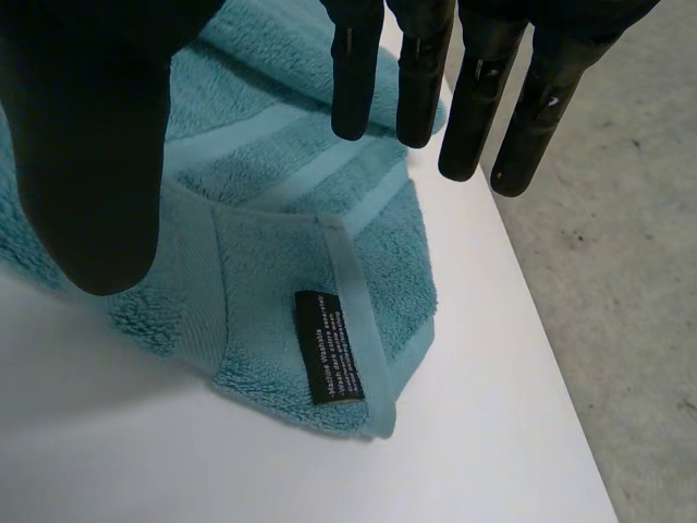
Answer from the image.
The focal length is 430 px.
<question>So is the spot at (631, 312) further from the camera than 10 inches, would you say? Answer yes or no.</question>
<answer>Yes</answer>
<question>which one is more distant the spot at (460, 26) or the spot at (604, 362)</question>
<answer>The spot at (460, 26)</answer>
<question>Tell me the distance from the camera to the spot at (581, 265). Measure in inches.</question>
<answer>Approx. 20.0 inches</answer>
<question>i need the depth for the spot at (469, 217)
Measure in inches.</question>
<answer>Approx. 18.9 inches</answer>
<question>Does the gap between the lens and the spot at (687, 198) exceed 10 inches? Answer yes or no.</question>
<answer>Yes</answer>
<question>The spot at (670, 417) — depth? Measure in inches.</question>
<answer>Approx. 17.7 inches</answer>
